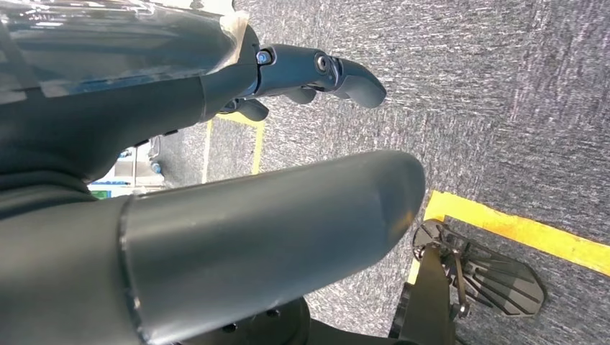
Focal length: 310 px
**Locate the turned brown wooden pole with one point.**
Not found

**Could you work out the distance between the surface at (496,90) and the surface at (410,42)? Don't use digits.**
Fifteen centimetres

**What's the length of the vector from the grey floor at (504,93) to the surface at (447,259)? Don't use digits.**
Twenty-one centimetres

